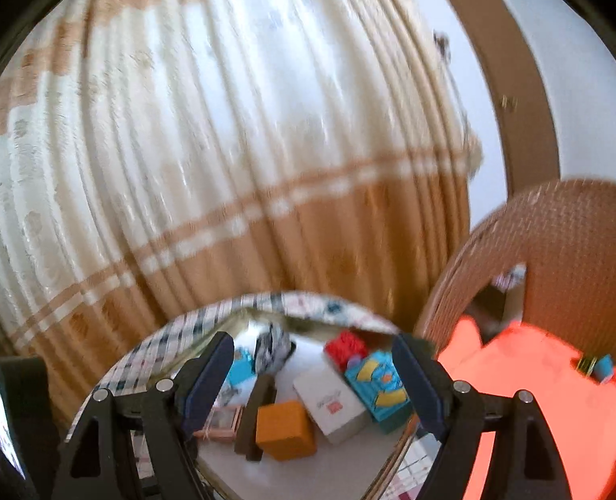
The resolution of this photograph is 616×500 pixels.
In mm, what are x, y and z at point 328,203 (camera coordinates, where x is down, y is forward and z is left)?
(-115, 601, -49)

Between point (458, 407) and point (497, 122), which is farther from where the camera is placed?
point (497, 122)

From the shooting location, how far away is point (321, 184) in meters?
0.58

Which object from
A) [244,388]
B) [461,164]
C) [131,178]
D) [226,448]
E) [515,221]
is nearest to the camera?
[226,448]

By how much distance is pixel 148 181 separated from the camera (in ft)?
1.40

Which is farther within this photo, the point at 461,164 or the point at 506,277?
the point at 506,277

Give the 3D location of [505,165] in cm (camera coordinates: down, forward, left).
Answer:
(-41.9, 82.1, -91.0)

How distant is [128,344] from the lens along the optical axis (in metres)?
0.50

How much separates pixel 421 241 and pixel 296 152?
391 millimetres

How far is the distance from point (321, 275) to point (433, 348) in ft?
1.61

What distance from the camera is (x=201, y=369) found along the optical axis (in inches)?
3.06

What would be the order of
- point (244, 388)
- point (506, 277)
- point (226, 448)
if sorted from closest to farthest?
point (226, 448)
point (244, 388)
point (506, 277)

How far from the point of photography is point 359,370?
7.56 inches

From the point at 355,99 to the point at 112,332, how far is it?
877mm

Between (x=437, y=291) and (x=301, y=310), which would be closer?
(x=437, y=291)

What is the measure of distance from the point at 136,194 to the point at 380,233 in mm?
640

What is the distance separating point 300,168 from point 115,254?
49.1 centimetres

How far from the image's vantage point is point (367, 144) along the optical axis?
0.60 metres

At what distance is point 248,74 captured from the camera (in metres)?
0.43

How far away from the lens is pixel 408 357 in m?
0.09

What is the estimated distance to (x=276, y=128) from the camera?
53.5 centimetres

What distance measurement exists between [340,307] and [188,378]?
304mm

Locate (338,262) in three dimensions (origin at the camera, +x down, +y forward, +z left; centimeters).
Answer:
(3.3, 66.2, -8.2)
